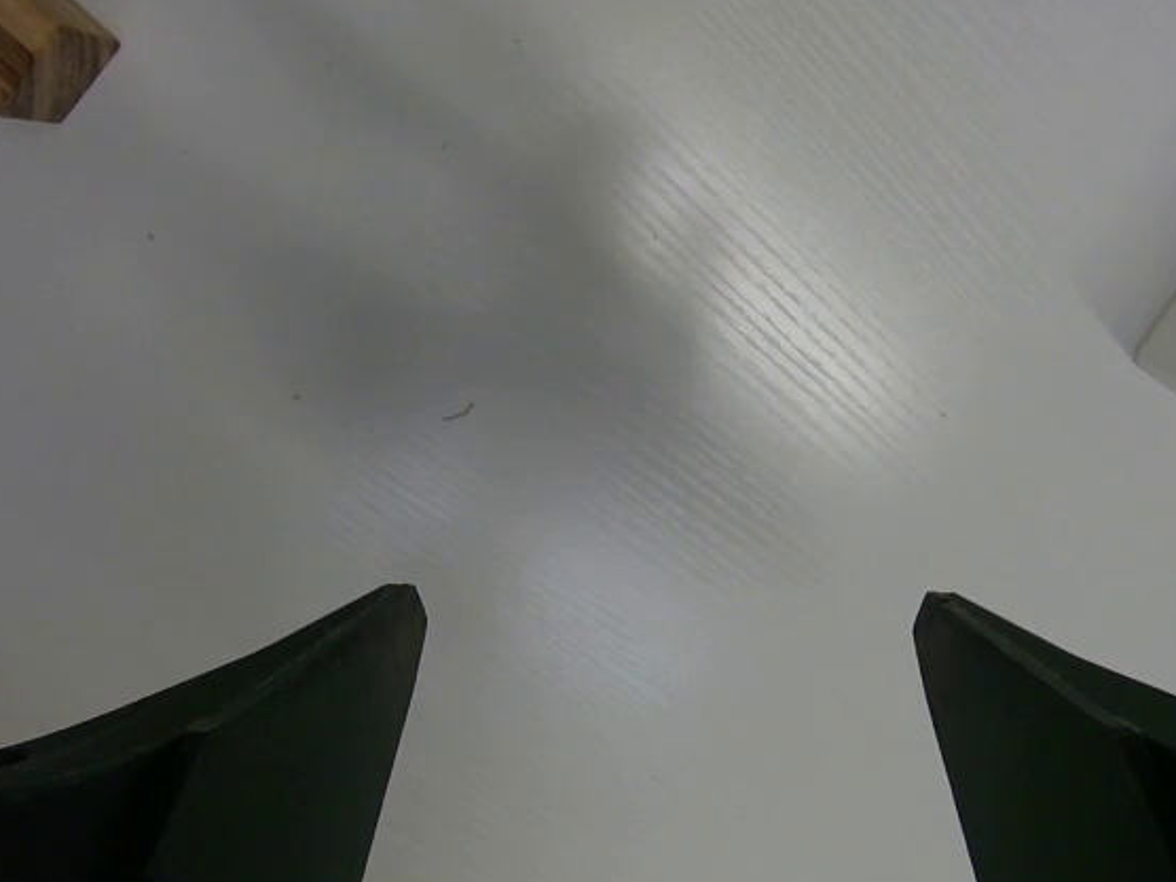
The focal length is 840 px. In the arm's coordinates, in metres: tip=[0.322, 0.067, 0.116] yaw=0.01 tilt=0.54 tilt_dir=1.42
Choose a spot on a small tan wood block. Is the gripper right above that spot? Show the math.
Small tan wood block: at (49, 49)
Spot straight below the gripper: (625, 431)
Gap right in the picture ≈ -0.140 m
Gap up in the picture ≈ 0.107 m
Picture right, in the arm's axes = (cos(yaw), sin(yaw)) = (cos(0.01), sin(0.01)) = (1.000, 0.010)
Picture up, in the arm's axes = (-sin(yaw), cos(yaw)) = (-0.010, 1.000)
Move = gap right * picture right + gap up * picture up = -0.140 * (1.000, 0.010) + 0.107 * (-0.010, 1.000) = (-0.141, 0.106) m
Goal = tip + move = (0.322, 0.067) + (-0.141, 0.106) = (0.181, 0.173) m
Distance to move = sqrt((-0.141)^2 + 0.106^2) = 0.176 m
Lined up (within 0.02 m)? 0.176 >= 0.02, so no
